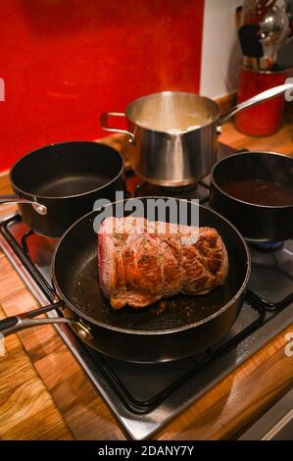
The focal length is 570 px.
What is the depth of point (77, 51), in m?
1.026
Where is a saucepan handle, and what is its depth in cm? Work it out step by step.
Pixel: (113, 129)
Edges: (101, 114), (133, 138)
Size in pixels = √((133 - 101)² + (138 - 114)²) = 40 px
Actual size ≈ 7.5 cm
Depth = focal length · actual size / size in pixels = 570 · 7.5 / 40 = 106.9 cm
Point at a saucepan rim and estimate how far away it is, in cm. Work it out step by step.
Pixel: (65, 196)
Edges: (9, 179), (123, 163)
Size in pixels = √((123 - 9)² + (179 - 163)²) = 115 px
Actual size ≈ 18.2 cm
Depth = focal length · actual size / size in pixels = 570 · 18.2 / 115 = 90.2 cm
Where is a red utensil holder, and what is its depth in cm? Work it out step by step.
Pixel: (264, 110)
Edges: (257, 135), (263, 71)
Size in pixels = √((263 - 257)² + (135 - 71)²) = 64 px
Actual size ≈ 14.0 cm
Depth = focal length · actual size / size in pixels = 570 · 14.0 / 64 = 124.7 cm
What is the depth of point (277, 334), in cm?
82.1
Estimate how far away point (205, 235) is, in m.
0.821
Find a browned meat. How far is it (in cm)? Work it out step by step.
Pixel: (157, 261)
Edges: (98, 262), (227, 260)
Size in pixels = √((227 - 98)² + (262 - 260)²) = 129 px
Actual size ≈ 18.6 cm
Depth = focal length · actual size / size in pixels = 570 · 18.6 / 129 = 82.2 cm
